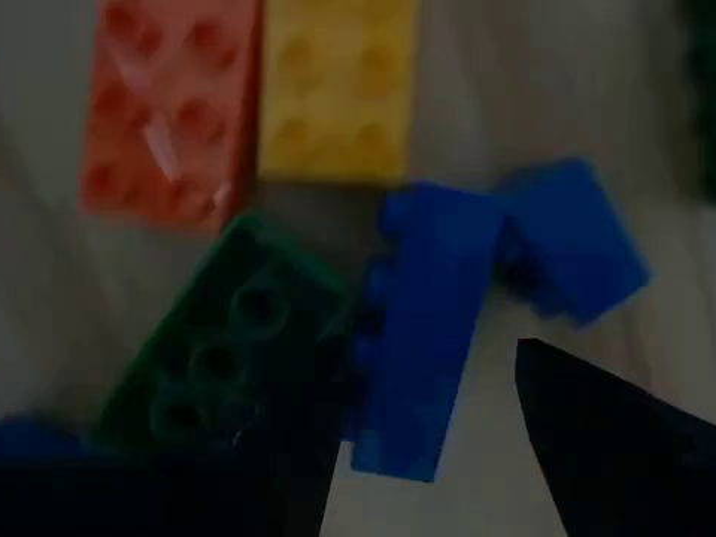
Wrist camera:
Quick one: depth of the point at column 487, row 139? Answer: 5.0in
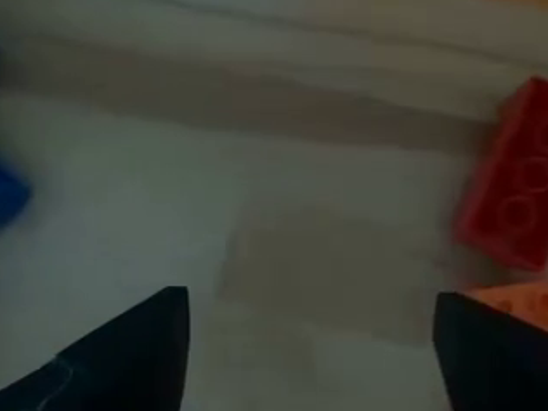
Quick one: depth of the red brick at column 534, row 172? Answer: 7.8in
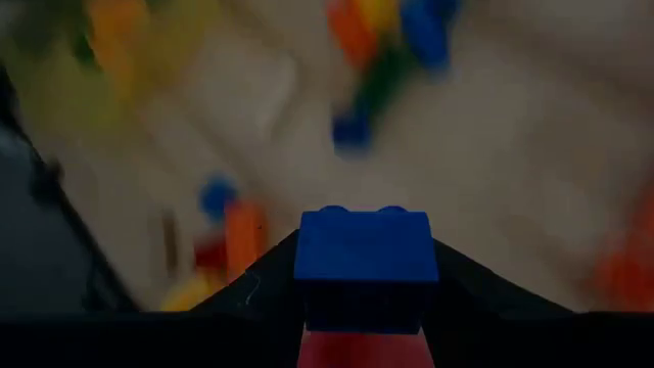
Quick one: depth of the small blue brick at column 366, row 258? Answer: 3.1in
